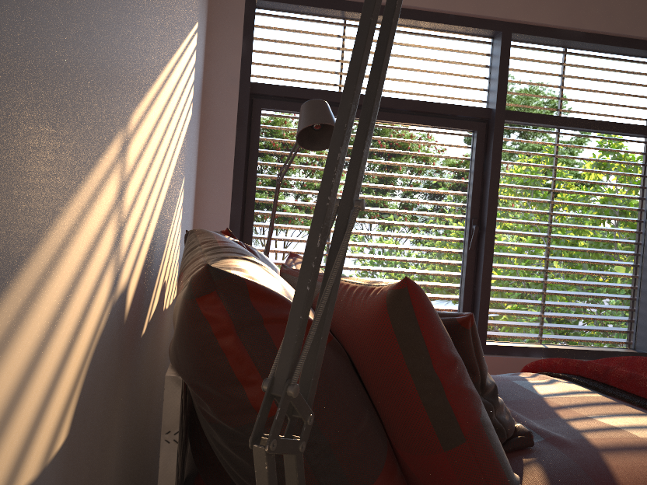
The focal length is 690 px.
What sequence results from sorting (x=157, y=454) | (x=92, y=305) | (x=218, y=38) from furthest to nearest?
(x=218, y=38)
(x=157, y=454)
(x=92, y=305)

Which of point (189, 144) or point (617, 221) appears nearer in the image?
point (189, 144)

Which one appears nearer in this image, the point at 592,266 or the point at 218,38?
the point at 218,38

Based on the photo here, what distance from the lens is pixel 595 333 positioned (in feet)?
13.9

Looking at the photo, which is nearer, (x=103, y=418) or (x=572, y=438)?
(x=103, y=418)

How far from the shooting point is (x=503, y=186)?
4.14m

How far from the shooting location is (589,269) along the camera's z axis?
4234mm

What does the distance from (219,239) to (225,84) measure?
2272 millimetres

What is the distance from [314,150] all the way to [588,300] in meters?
2.23

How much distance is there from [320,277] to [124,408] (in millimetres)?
535

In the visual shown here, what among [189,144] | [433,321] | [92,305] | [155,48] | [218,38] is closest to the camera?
[92,305]

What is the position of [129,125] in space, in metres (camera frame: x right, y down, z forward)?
(-0.31, -0.19, 1.13)

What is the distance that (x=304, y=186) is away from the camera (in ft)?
13.0

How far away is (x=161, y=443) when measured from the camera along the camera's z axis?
1199mm

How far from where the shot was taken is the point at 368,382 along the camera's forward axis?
4.36 ft

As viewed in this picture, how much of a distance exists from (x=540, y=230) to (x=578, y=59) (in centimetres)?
107

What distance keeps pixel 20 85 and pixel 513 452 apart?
1.53 m

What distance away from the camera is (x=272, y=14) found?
12.9 feet

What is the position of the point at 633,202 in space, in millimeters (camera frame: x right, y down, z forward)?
(1932, -250, 4267)

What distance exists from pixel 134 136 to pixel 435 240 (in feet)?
10.0

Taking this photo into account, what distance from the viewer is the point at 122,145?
1066 millimetres

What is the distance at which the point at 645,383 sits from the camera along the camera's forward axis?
2.26 m

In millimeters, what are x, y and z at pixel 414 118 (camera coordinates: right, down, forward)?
(531, -719, 4007)
